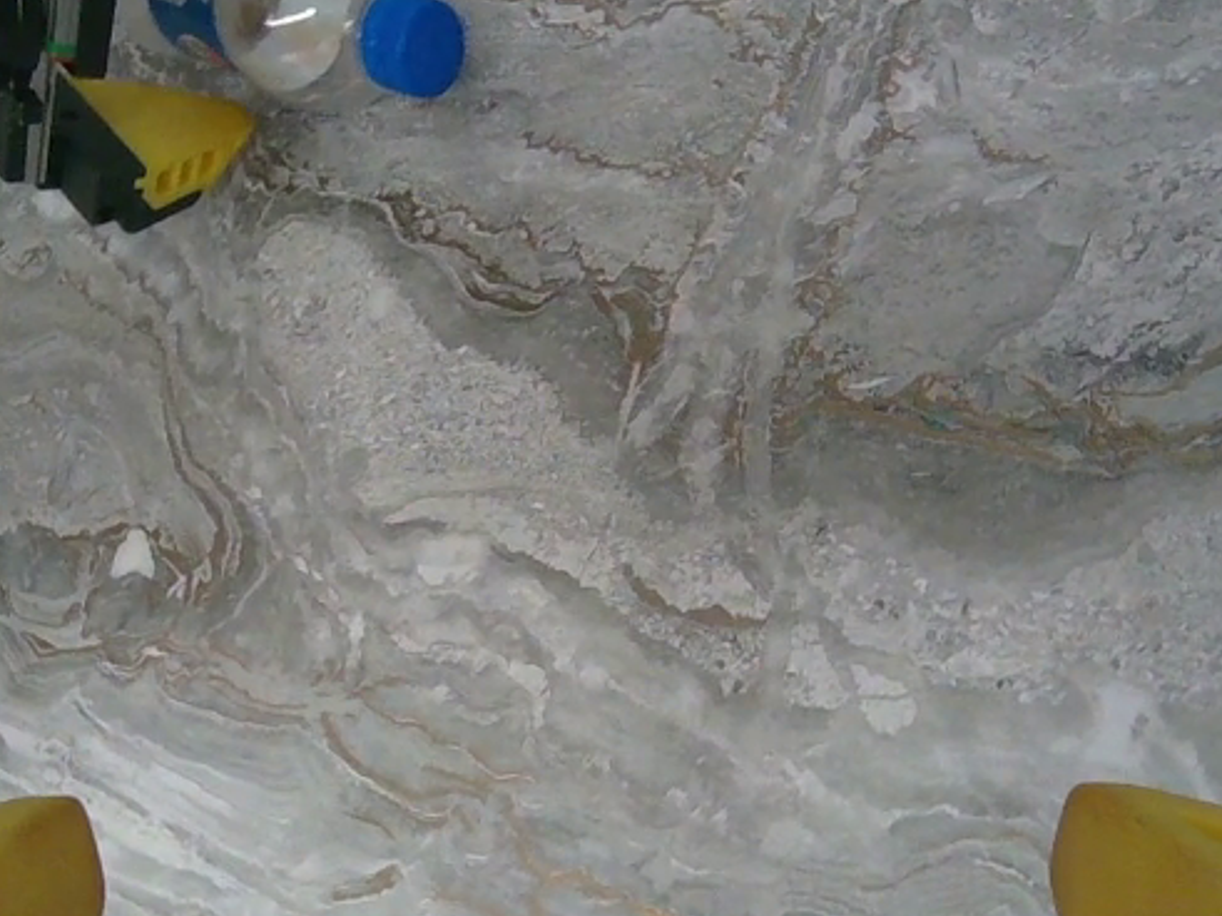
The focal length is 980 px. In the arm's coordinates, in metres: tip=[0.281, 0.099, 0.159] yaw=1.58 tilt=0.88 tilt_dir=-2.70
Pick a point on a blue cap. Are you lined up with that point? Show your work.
Blue cap: at (411, 33)
Spot straight below the gripper: (868, 818)
Error right in the picture: about -0.098 m
Error up in the picture: about 0.221 m
Picture right, in the arm's axes = (cos(yaw), sin(yaw)) = (cos(1.58), sin(1.58)) = (-0.009, 1.000)
Picture up, in the arm's axes = (-sin(yaw), cos(yaw)) = (-1.000, -0.009)
Move = error right * picture right + error up * picture up = -0.098 * (-0.009, 1.000) + 0.221 * (-1.000, -0.009) = (-0.220, -0.100) m
Target = tip + move = (0.281, 0.099) + (-0.220, -0.100) = (0.061, -0.001) m
Distance to move = sqrt((-0.220)^2 + (-0.100)^2) = 0.242 m
Lined up (within 0.02 m)? 0.242 >= 0.02, so no
